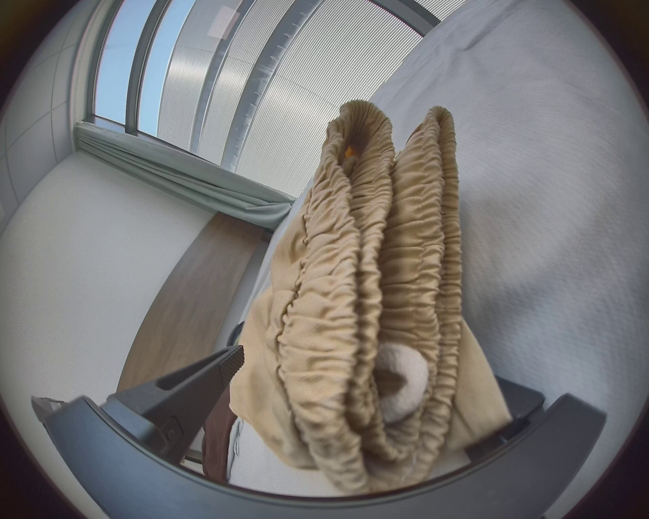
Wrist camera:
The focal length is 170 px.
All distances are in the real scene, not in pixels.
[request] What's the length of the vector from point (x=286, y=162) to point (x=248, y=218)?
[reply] approx. 44.2 centimeters
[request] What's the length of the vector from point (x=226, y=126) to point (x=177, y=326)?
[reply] approx. 115.9 centimeters
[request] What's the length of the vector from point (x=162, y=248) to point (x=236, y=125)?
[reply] approx. 87.7 centimeters
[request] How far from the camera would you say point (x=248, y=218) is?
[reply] approx. 110.6 centimeters
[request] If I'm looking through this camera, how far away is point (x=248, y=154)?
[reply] approx. 96.5 centimeters
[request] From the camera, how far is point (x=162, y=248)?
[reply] approx. 85.4 centimeters
